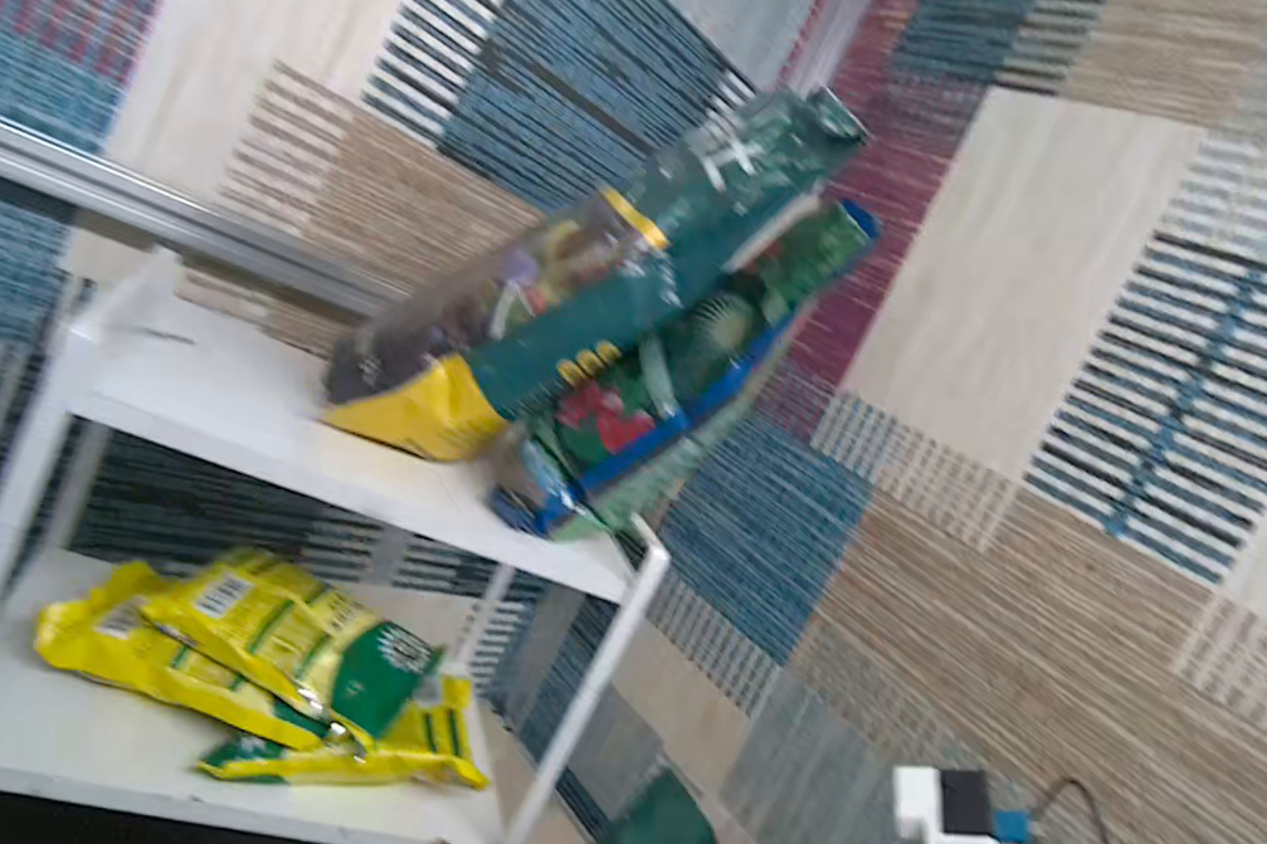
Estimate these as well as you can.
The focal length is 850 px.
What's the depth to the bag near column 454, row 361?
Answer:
42.9 cm
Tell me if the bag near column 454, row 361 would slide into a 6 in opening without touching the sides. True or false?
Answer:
True
